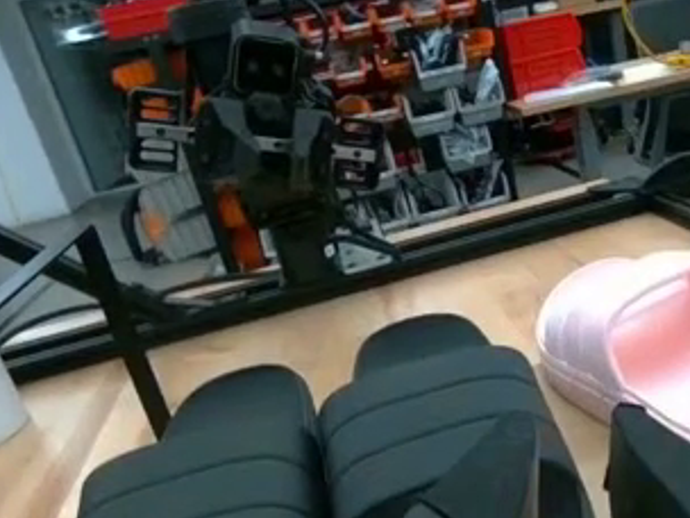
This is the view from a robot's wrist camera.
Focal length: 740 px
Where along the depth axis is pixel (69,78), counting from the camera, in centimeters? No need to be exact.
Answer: 558 cm
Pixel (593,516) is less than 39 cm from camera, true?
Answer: yes
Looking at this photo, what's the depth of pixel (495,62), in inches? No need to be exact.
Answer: 96 in
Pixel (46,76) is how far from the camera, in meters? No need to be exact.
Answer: 5.61 m
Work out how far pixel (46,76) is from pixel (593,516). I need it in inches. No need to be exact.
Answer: 232 in
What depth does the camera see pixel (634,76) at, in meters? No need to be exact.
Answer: 2.44 m
